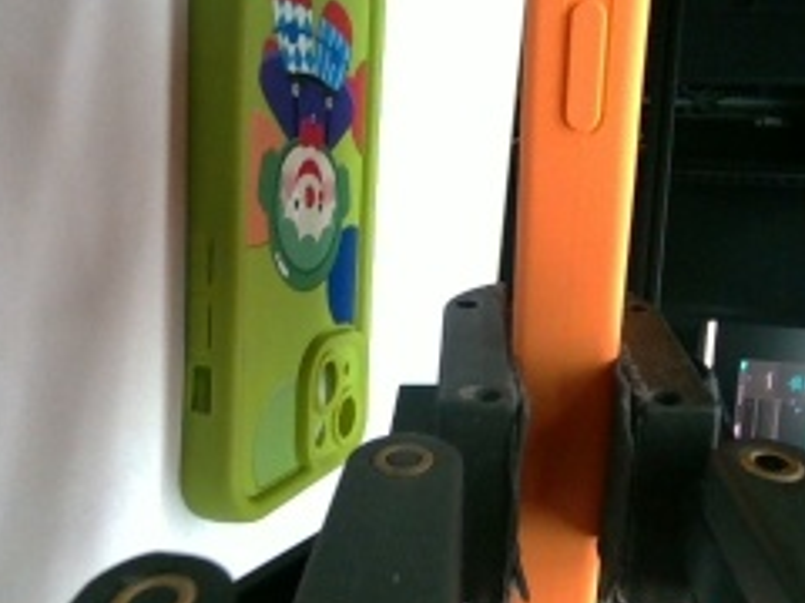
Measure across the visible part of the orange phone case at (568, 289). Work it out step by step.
Actual size: about 1.2 cm
Edges: (515, 285), (622, 294)
Size in the image = sqrt((622 - 515)^2 + (294 - 285)^2) = 107 px
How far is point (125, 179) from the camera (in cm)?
13.9
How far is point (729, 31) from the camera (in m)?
1.182
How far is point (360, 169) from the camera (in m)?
0.218
